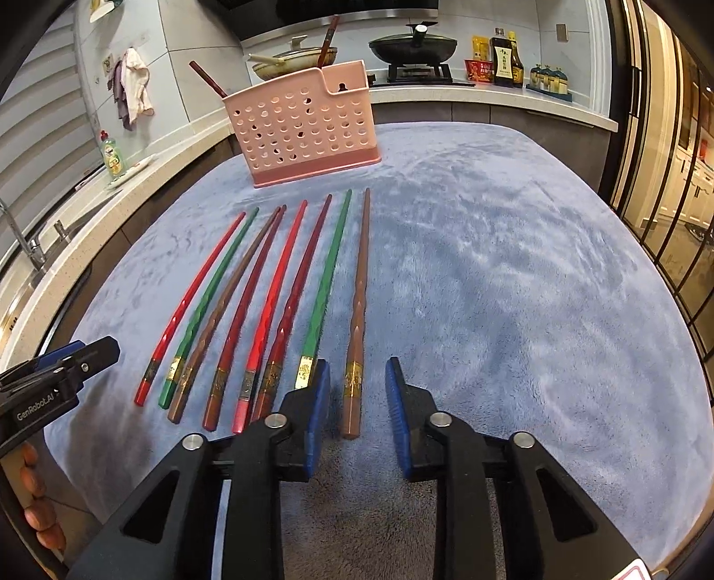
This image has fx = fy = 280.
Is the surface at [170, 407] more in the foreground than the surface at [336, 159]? yes
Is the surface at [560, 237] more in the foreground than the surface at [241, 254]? yes
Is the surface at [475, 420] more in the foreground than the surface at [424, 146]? yes
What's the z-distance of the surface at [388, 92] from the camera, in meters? approx. 0.594 meters
